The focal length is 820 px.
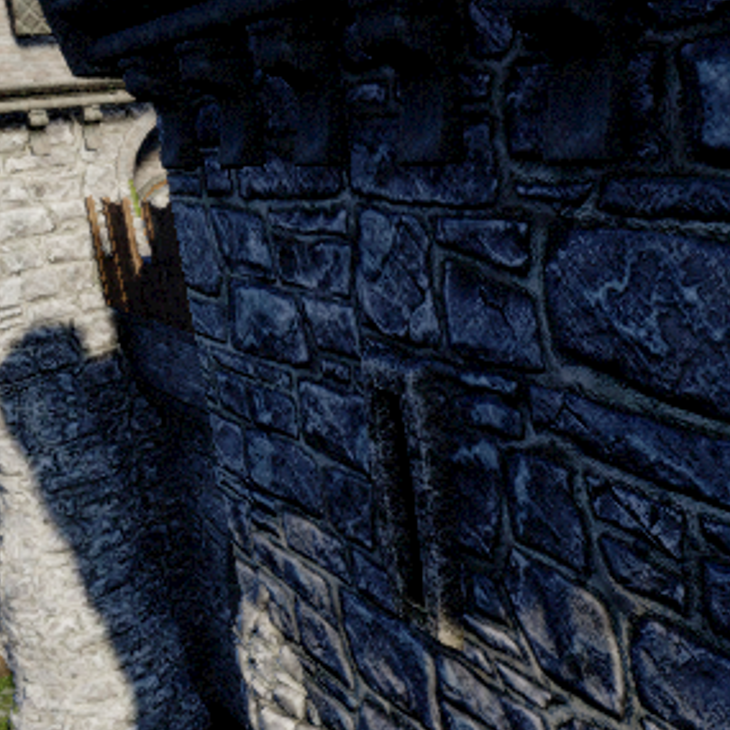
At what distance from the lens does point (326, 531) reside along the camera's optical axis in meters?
6.39

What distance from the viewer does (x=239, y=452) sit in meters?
7.31

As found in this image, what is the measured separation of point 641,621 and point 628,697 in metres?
0.50

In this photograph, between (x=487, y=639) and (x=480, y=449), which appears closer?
(x=480, y=449)

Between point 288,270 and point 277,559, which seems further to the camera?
point 277,559

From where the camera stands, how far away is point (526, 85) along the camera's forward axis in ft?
11.7

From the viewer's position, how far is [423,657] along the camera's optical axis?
573 cm

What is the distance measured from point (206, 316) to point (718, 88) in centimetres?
503

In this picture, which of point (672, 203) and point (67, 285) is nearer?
point (672, 203)

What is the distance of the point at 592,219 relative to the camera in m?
3.48

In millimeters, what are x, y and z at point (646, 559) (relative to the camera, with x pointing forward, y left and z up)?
(3814, -1331, -900)

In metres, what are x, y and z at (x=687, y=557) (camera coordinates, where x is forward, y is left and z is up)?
(3.61, -1.45, -0.85)

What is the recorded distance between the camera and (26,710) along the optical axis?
1847 cm

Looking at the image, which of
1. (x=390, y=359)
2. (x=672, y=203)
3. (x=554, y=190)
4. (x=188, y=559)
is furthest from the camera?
(x=188, y=559)

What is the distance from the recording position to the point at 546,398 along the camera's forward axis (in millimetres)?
4041

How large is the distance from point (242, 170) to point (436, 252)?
83.0 inches

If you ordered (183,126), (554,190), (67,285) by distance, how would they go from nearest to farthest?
(554,190) < (183,126) < (67,285)

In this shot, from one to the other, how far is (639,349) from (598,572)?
126cm

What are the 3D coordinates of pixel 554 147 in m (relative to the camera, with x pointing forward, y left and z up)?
(3.30, -0.80, 0.91)

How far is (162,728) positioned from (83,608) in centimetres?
350

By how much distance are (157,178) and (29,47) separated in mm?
3765

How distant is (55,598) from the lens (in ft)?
57.5

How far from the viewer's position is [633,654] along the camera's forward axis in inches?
160
